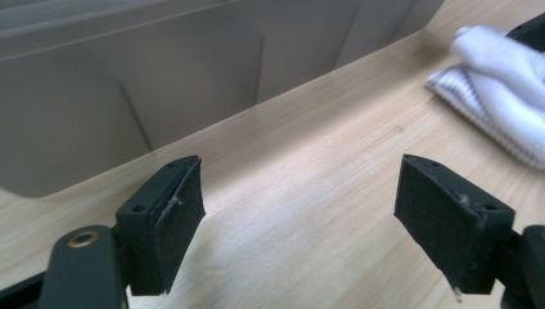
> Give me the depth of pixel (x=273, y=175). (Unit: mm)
138 mm
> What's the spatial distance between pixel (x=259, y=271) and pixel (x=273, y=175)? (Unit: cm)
4.5 cm
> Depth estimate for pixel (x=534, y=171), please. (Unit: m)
0.158 m
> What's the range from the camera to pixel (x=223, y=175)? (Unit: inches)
5.3 in
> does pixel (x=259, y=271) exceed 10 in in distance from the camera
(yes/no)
no
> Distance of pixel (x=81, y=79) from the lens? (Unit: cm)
8.3 cm
